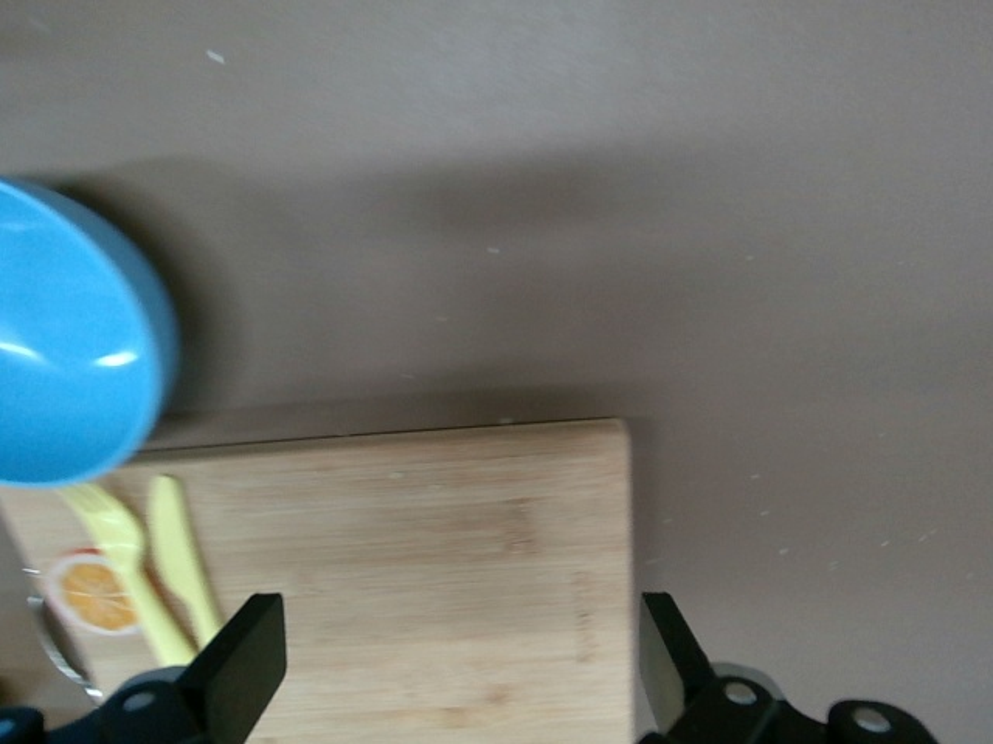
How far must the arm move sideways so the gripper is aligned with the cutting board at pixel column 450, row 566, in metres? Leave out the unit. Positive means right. -0.017
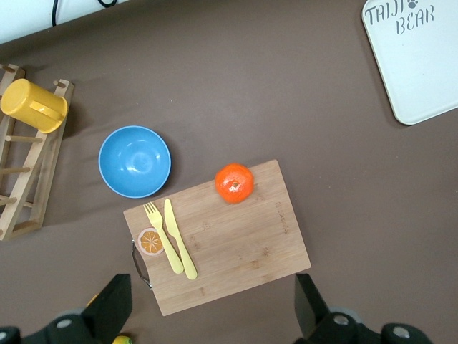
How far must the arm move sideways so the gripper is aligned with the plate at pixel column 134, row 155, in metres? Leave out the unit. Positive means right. -0.183
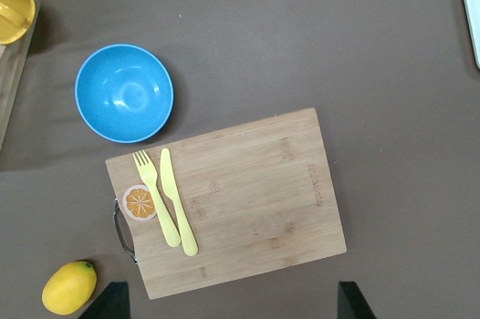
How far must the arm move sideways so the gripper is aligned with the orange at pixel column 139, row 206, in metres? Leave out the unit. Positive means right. -0.170
